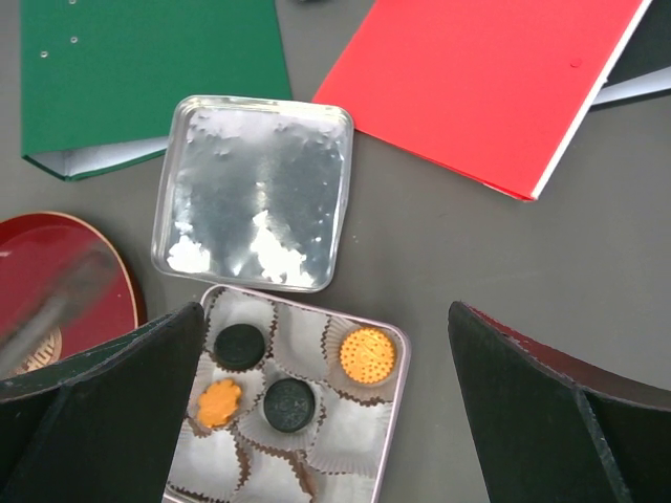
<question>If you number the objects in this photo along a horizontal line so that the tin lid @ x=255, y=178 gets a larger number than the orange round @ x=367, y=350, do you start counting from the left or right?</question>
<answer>Right</answer>
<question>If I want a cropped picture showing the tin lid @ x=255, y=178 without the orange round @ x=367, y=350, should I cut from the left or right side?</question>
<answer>Right</answer>
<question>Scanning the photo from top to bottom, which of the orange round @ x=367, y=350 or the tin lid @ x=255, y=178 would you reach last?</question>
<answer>The orange round</answer>
